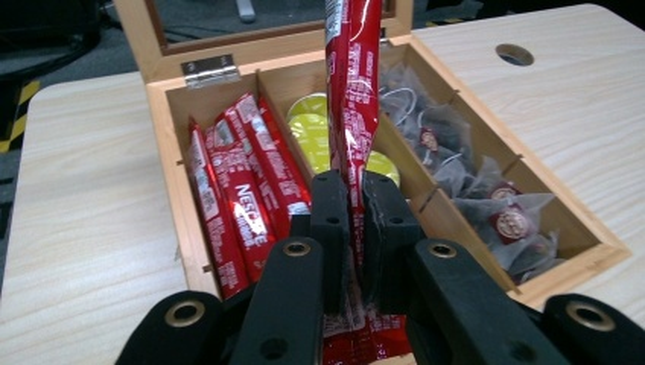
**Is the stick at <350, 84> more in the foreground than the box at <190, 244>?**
Yes

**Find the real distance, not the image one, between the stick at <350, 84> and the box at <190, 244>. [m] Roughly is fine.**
0.11 metres

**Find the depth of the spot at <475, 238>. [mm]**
183 millimetres

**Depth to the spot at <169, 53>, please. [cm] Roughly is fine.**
23 centimetres

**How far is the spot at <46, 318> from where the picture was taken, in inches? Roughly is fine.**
8 inches

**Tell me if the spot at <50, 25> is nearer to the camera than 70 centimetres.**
No

